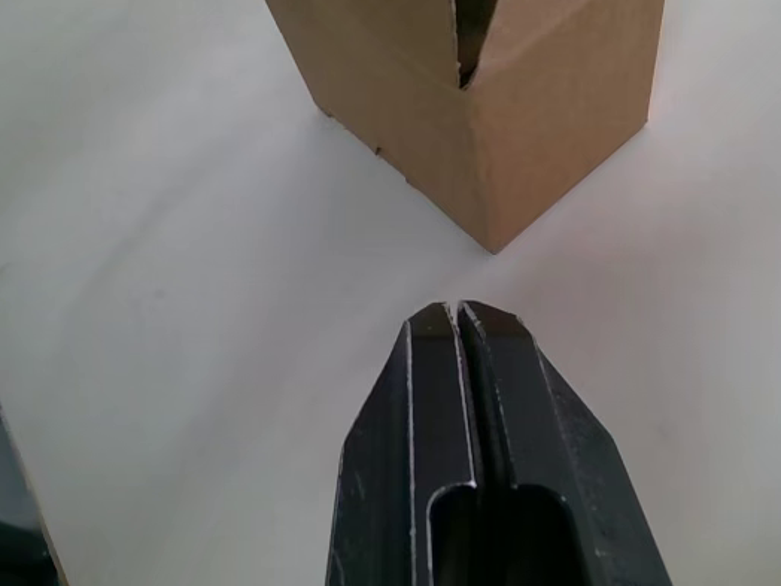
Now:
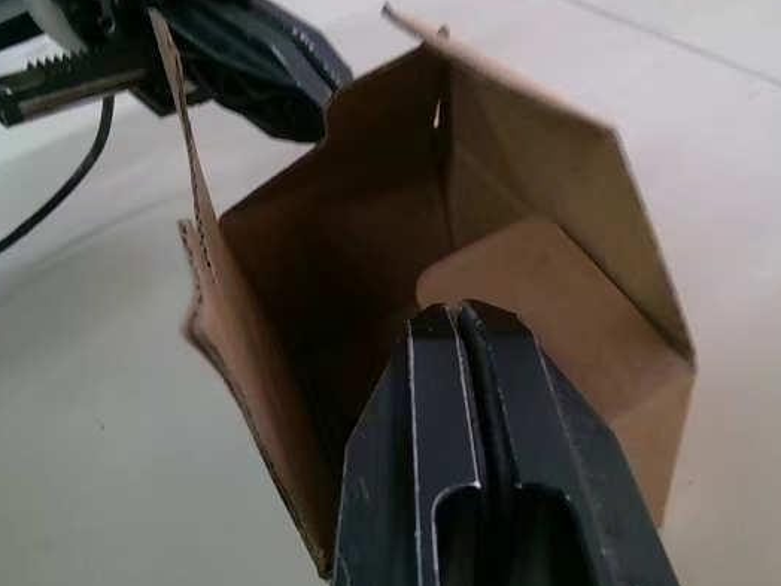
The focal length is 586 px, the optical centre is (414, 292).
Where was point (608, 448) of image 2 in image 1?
on the gripper
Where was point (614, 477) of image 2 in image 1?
on the gripper
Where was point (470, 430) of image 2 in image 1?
on the gripper
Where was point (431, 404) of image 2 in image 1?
on the gripper
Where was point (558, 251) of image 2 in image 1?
out of view
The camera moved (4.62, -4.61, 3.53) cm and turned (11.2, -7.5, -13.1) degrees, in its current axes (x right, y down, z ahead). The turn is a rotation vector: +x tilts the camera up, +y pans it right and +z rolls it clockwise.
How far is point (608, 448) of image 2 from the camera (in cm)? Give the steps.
Match in image 1: it moves with the camera, so can't triangulate
Estimated depth ≈ 6.3 cm
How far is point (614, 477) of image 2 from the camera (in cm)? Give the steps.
Match in image 1: it moves with the camera, so can't triangulate
Estimated depth ≈ 6.0 cm
